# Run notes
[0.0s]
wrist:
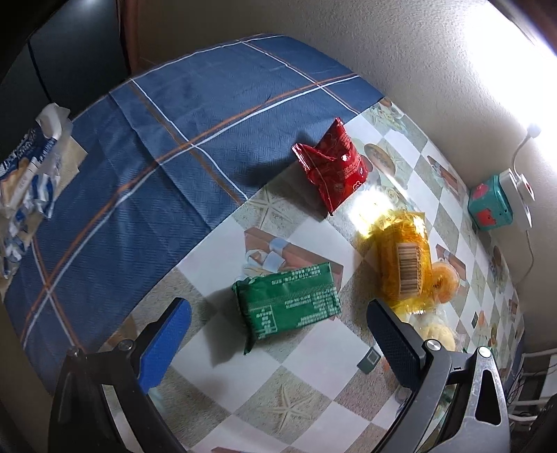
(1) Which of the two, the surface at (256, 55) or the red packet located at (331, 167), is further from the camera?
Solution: The surface at (256, 55) is deeper.
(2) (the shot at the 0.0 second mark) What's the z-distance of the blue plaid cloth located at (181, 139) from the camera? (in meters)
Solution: Around 0.183 m.
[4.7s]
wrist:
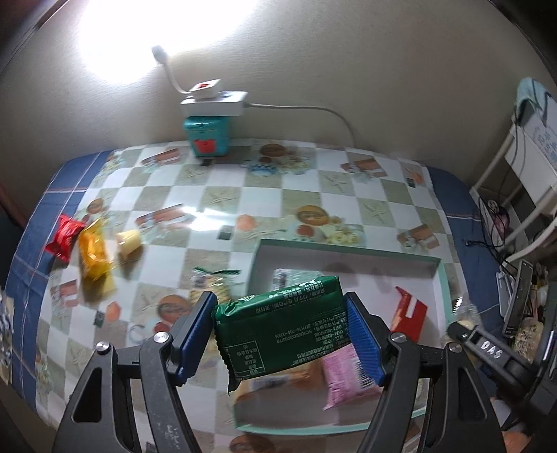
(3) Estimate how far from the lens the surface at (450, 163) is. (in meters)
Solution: I'd say 0.419 m.
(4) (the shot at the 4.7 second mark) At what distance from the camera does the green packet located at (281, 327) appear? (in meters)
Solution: The green packet located at (281, 327) sits about 0.097 m away.
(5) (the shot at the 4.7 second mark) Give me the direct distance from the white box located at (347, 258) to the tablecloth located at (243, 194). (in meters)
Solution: I get 0.189 m.
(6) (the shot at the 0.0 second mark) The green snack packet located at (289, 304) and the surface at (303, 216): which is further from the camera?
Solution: The more distant is the surface at (303, 216).
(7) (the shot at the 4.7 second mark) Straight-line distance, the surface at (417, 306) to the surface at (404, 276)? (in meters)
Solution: About 0.063 m, straight-line.
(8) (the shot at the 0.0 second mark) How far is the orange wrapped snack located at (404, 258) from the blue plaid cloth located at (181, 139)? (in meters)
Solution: I'd say 0.237 m.
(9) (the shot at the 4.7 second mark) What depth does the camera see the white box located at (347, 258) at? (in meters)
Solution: About 0.279 m from the camera.
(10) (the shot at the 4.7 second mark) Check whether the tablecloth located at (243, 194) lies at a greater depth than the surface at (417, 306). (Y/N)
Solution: Y
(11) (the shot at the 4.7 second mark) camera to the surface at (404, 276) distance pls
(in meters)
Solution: 0.278 m, roughly.
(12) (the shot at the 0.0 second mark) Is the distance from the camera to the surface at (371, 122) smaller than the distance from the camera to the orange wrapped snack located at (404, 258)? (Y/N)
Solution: N
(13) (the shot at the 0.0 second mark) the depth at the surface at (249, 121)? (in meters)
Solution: Maybe 0.208 m.
